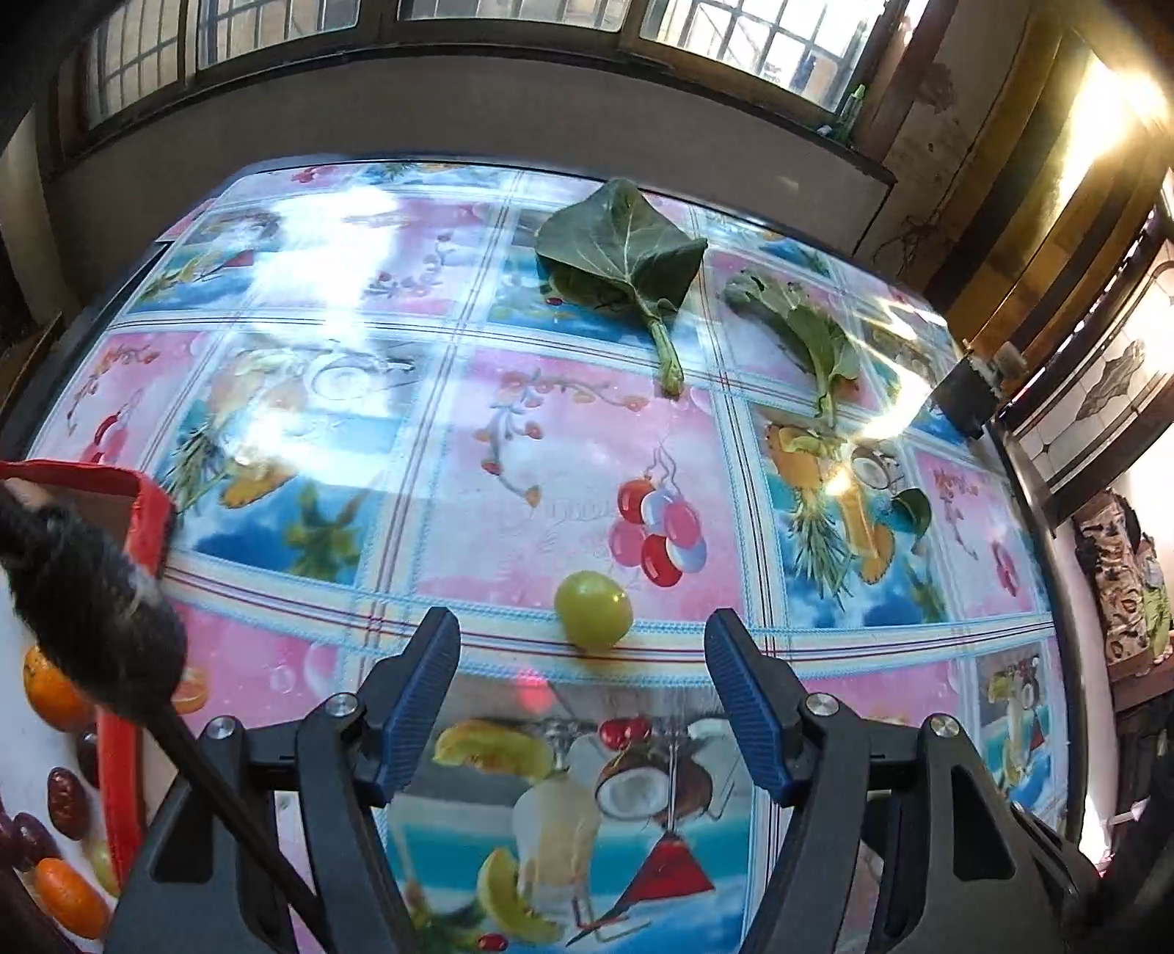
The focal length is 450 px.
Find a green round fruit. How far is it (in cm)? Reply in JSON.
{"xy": [593, 611], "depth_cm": 13.4}
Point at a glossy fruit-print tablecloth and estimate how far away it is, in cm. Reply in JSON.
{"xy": [514, 456], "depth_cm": 18.0}
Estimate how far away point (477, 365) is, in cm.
20.2
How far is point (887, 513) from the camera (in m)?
0.213
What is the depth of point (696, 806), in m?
0.123
